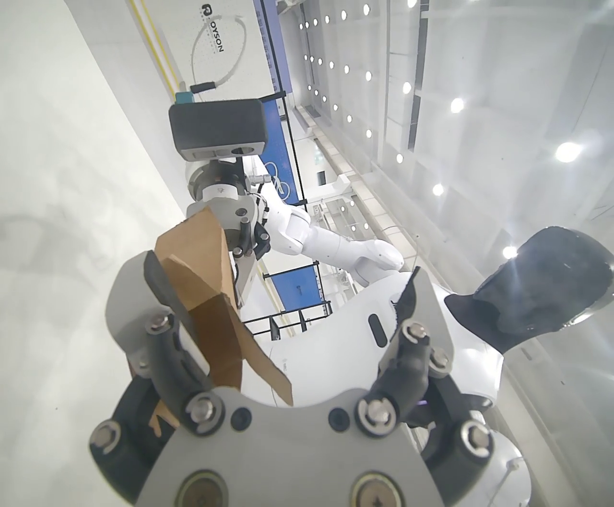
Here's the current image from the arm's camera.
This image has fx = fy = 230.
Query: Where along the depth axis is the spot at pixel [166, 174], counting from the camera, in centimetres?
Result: 189.4
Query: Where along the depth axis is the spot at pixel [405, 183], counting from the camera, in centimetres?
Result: 510.2
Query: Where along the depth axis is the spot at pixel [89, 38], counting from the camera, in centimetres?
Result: 123.3
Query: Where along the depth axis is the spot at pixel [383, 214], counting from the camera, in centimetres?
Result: 584.9
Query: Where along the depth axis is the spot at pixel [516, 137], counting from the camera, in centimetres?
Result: 290.3
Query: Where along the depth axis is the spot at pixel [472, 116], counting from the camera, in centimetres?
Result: 334.3
